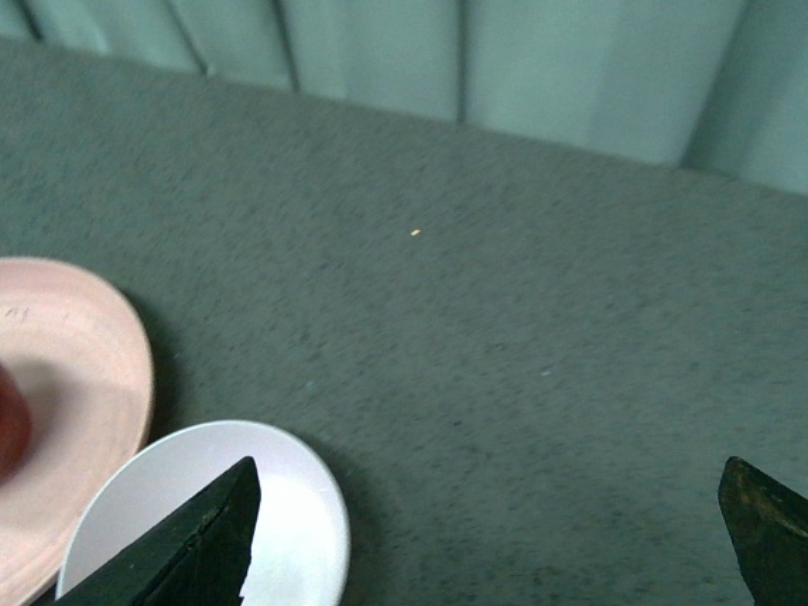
the apple side relative to gripper (left/right):
Left.
the plate at x=67, y=332 side relative to gripper (left/right):
Left.
forward distance from fingertips along the approach axis to the plate at x=67, y=332:
255mm.
